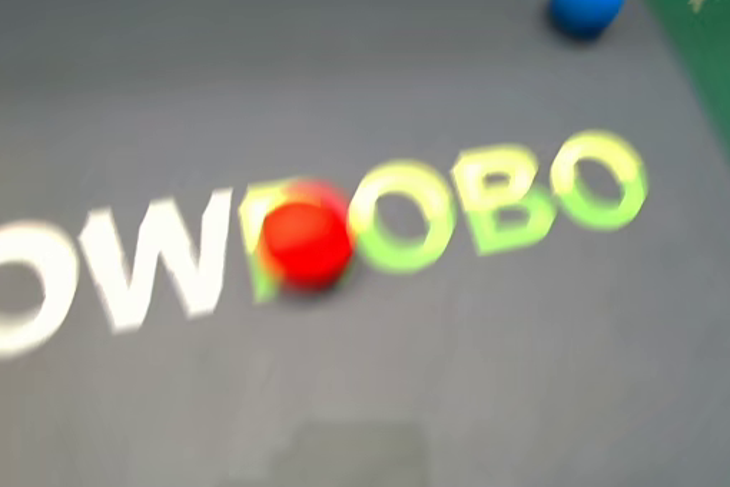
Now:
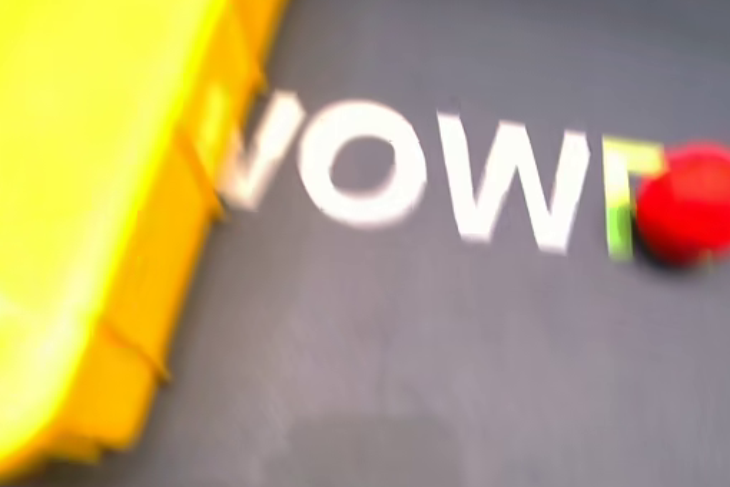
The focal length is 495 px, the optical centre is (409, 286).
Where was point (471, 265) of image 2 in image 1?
[135, 352]
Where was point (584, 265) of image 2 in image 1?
[238, 317]
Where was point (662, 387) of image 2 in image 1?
[320, 398]
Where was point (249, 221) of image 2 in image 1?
out of view
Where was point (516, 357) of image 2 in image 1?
[189, 422]
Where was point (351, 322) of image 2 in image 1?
[27, 449]
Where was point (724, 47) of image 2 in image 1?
[346, 62]
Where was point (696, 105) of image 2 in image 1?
[325, 128]
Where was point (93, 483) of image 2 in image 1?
out of view
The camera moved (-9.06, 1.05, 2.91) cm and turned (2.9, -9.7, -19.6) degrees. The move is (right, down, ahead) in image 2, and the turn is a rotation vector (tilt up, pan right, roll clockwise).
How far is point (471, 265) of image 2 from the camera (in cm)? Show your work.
Same point in image 1: (135, 352)
Lens distortion: small
Corrected for the turn = (135, 352) rotated by (-2.9, 9.7, 19.6) degrees = (224, 296)
Shift in x = 224 - 471 = -247 px
Pixels from centre = 224 - 409 = -185 px
Depth = (focal length · move right - pixels from centre · move ahead) / shift = (495 · (-9.06) - (-185) · 2.91) / (-247) = (-4484.7 - (-538.35)) / (-247) = -3946.35 / (-247) = 16.0 cm
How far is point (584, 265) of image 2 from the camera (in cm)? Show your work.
Same point in image 1: (238, 317)
Lens distortion: small
Corrected for the turn = (238, 317) rotated by (-2.9, 9.7, 19.6) degrees = (321, 297)
Shift in x = 321 - 584 = -263 px
Pixels from centre = 321 - 409 = -88 px
Depth = (focal length · move right - pixels from centre · move ahead) / shift = (495 · (-9.06) - (-88) · 2.91) / (-263) = (-4484.7 - (-256.08)) / (-263) = -4228.62 / (-263) = 16.1 cm
